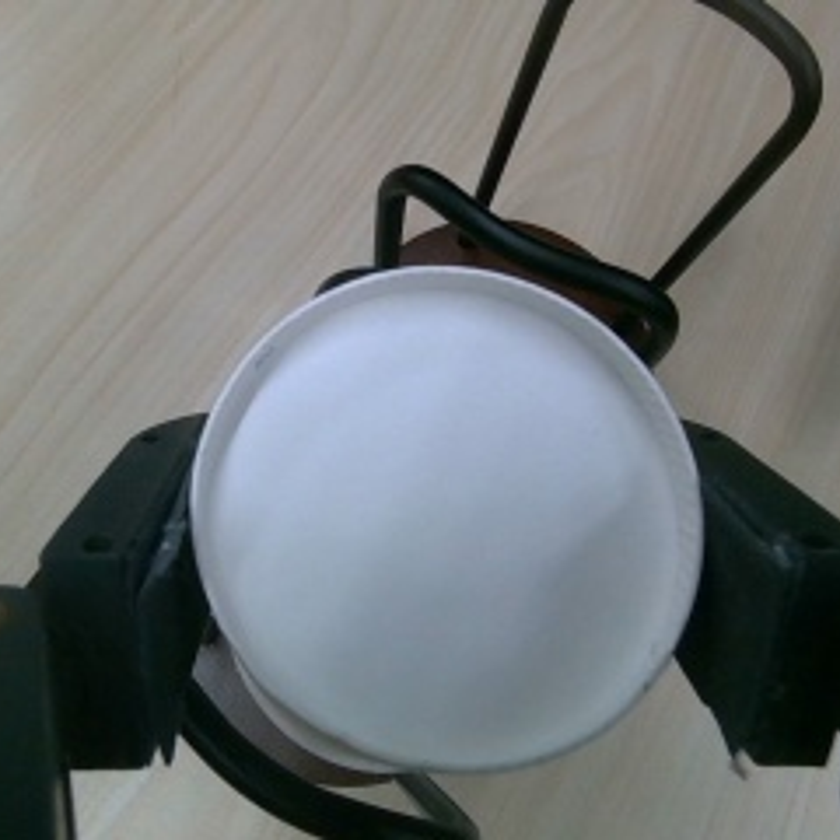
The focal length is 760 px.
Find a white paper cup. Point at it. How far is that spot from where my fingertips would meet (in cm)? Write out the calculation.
Where the fingertips would meet: at (415, 470), depth ≈ 11.4 cm
White paper cup: at (446, 498), depth ≈ 7.9 cm
Ahead = object depth - fingertip depth = 7.9 - 11.4 = -3.5 cm
Right of the fingertips ≈ 0.0 cm
Down from the fingertips ≈ 0.1 cm
Distance = sqrt(ahead^2 + right^2 + down^2) = sqrt((-3.5)^2 + 0.0^2 + 0.1^2) = 3.5 cm
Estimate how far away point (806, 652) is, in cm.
7.0
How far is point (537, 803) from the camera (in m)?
0.23
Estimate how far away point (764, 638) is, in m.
0.07
